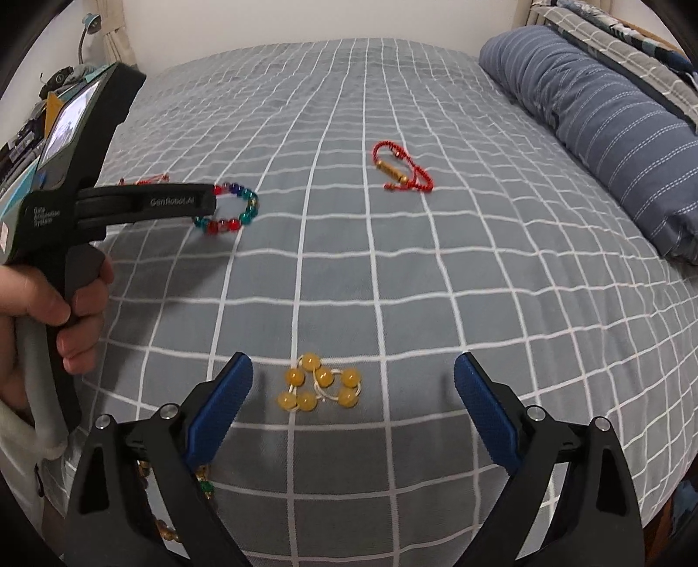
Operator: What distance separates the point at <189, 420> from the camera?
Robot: 6.3 centimeters.
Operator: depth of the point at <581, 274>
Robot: 17.9 centimeters.
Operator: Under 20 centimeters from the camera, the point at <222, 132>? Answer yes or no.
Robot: No.
